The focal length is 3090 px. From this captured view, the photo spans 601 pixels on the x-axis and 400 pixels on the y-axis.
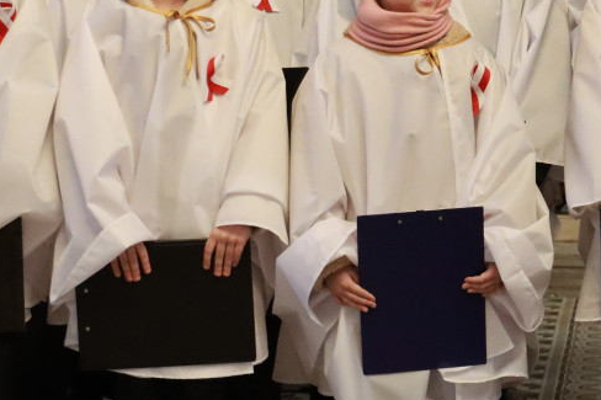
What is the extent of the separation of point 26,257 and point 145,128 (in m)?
0.49

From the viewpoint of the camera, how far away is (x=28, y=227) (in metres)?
7.33

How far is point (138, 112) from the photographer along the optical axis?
7.28 metres

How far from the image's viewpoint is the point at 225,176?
7.27 m

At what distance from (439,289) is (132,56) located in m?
0.93

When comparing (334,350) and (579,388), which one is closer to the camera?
(334,350)

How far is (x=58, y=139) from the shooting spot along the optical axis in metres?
7.25

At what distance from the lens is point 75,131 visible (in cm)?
717

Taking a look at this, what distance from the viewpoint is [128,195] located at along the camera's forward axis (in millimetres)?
7250

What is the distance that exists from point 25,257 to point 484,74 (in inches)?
47.1

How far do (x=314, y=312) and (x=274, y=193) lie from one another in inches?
11.6

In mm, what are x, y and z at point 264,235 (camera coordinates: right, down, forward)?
(-86, 85, 7345)

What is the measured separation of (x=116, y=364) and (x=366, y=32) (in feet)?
3.20

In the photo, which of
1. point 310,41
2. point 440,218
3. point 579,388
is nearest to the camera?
point 440,218

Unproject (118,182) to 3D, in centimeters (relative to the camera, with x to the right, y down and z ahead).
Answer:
(-42, -4, 710)

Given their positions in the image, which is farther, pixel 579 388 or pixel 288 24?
pixel 579 388

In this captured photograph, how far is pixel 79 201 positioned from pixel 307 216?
1.73 ft

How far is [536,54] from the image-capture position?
8377 mm

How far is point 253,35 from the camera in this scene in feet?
24.3

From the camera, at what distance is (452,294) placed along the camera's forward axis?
7028 millimetres

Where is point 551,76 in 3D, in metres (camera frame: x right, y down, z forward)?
(0.68, -0.34, 8.42)

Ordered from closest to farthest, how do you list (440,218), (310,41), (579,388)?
(440,218)
(310,41)
(579,388)

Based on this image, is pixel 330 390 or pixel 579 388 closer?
pixel 330 390
